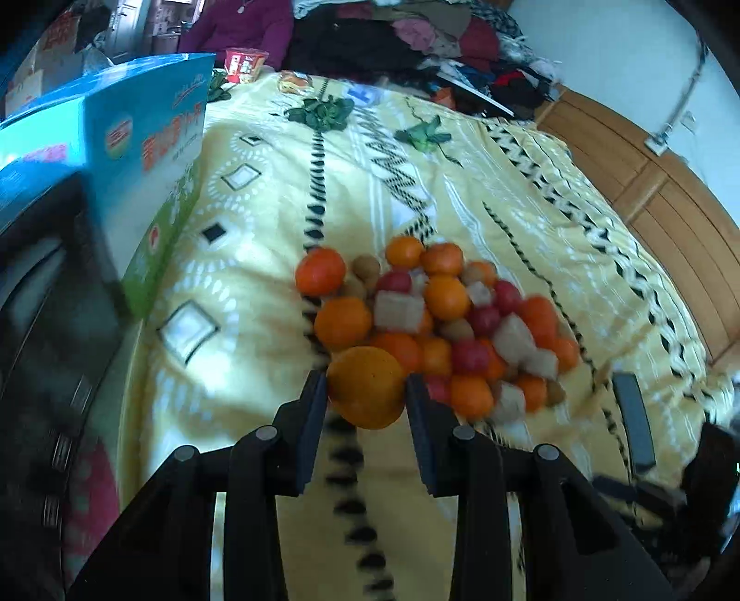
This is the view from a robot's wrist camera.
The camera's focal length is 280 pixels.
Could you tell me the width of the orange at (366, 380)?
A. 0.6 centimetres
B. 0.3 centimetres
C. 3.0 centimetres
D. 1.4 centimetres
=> C
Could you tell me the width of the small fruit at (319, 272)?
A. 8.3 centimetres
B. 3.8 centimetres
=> B
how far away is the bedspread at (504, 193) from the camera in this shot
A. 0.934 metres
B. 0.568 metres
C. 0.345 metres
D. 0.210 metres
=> B
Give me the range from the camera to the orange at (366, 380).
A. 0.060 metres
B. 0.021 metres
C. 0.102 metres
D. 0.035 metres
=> C
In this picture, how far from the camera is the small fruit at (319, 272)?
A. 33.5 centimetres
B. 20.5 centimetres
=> B
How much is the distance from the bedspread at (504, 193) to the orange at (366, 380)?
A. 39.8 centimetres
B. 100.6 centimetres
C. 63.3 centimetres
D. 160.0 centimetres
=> C
